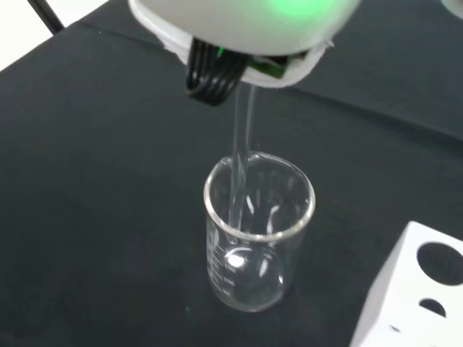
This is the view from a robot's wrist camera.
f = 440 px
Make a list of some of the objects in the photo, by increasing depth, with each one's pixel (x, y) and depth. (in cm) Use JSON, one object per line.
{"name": "white rack with holes", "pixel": [416, 298], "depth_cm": 23.9}
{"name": "clear glass beaker", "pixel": [250, 268], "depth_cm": 27.6}

